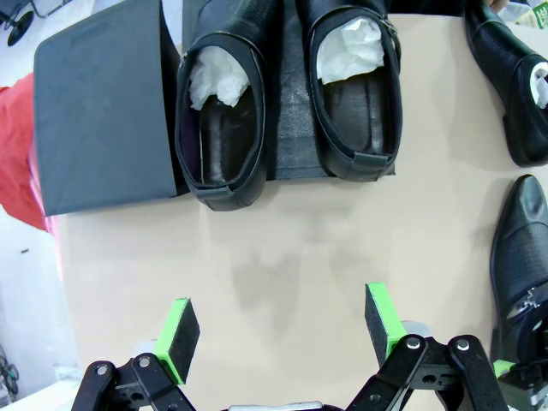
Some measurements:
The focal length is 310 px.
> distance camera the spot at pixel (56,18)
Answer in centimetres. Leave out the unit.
164.1
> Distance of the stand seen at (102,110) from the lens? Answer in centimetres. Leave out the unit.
31.1
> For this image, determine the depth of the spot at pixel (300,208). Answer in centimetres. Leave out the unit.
36.5
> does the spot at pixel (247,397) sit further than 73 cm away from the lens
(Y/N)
N
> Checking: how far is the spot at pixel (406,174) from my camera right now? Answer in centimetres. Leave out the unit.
35.3
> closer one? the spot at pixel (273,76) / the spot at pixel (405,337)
spot at pixel (405,337)
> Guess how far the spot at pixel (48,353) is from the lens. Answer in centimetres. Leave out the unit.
138.5
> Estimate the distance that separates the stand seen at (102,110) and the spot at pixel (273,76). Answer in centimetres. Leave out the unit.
21.2
